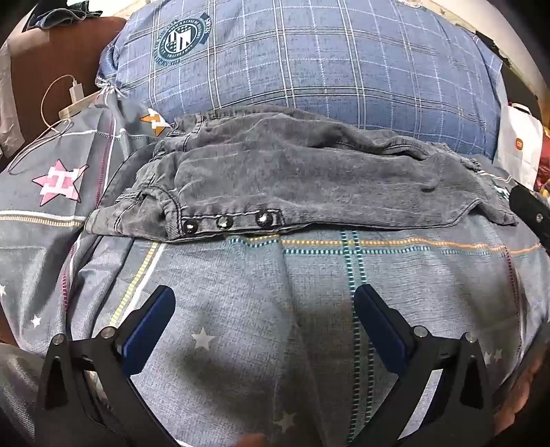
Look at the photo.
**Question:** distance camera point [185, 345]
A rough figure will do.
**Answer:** Estimated at 0.11 m.

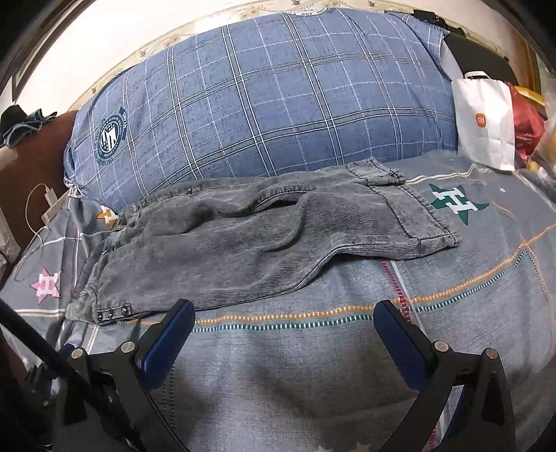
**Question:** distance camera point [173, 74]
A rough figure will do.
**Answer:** Estimated at 0.37 m.

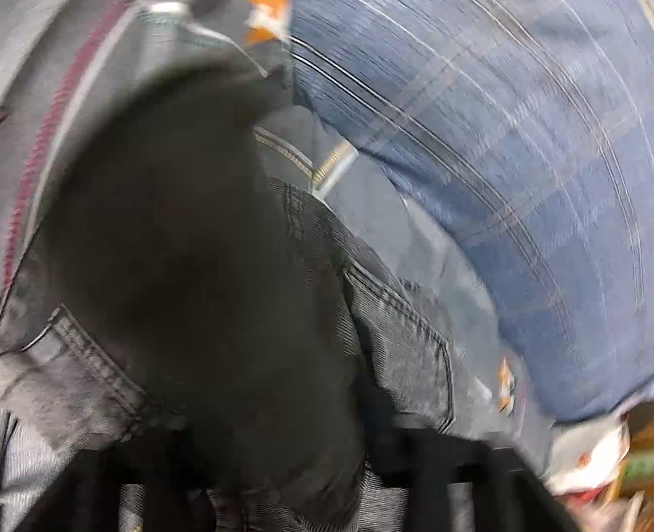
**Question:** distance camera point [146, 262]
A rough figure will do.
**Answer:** Estimated at 0.09 m.

